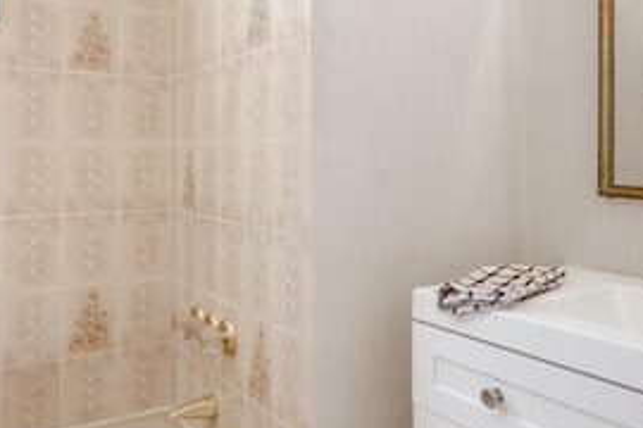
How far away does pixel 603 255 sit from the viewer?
4.91ft

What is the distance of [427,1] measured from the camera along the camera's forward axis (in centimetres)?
147

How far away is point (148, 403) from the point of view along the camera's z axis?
2.16m

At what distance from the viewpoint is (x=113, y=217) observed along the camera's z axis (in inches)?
80.9

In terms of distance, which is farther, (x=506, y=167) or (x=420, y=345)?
(x=506, y=167)

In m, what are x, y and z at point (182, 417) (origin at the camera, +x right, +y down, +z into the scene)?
(-0.36, 0.52, 1.78)

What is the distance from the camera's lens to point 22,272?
6.38ft

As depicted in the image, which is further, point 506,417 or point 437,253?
point 437,253

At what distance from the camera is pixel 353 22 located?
1.37 meters

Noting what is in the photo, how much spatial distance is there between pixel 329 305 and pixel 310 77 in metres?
0.47

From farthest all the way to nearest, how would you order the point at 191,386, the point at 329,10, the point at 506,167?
the point at 191,386, the point at 506,167, the point at 329,10

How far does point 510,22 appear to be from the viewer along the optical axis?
1629 millimetres

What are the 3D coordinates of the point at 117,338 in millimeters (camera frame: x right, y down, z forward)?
(-618, 375, 2096)

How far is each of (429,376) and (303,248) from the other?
0.36 metres

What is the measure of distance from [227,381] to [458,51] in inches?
40.1

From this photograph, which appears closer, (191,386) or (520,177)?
(520,177)

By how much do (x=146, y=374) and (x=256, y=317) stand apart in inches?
28.3

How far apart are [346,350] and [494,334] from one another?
374 mm

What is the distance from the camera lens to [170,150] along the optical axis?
6.95 feet

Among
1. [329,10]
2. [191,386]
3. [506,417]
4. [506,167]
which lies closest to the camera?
[506,417]

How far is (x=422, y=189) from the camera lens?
4.90 feet

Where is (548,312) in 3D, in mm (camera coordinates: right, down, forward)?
(405, 172, 1163)

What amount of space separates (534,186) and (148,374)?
1323 millimetres
